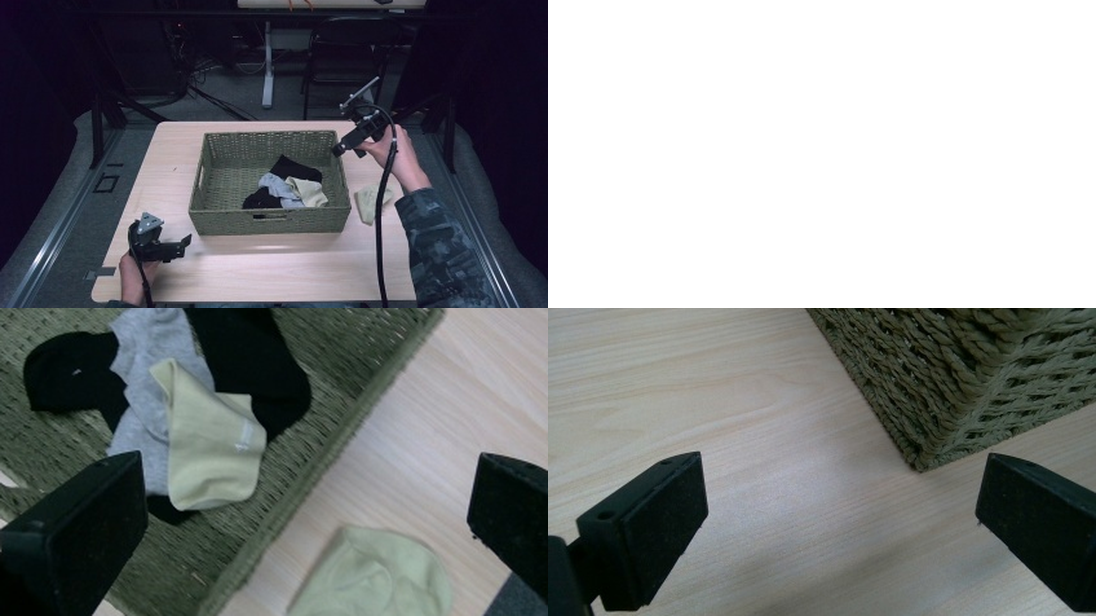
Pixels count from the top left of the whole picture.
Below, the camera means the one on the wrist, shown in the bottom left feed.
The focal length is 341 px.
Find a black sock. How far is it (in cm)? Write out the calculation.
Position in the image: (249, 341)
Edges: (213, 377), (284, 340)
Span in pixels = sqrt((284 - 213)**2 + (377 - 340)**2) = 80 px
Physical span ~ 7.5 cm
Depth = focal length * physical span / span in pixels = 341 * 7.5 / 80 = 32.0 cm
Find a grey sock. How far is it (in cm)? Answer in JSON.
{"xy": [146, 341], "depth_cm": 30.0}
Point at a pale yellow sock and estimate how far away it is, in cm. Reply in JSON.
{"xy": [208, 443], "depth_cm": 28.1}
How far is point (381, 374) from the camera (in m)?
0.23
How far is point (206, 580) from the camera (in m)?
0.29
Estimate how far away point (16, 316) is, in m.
0.32
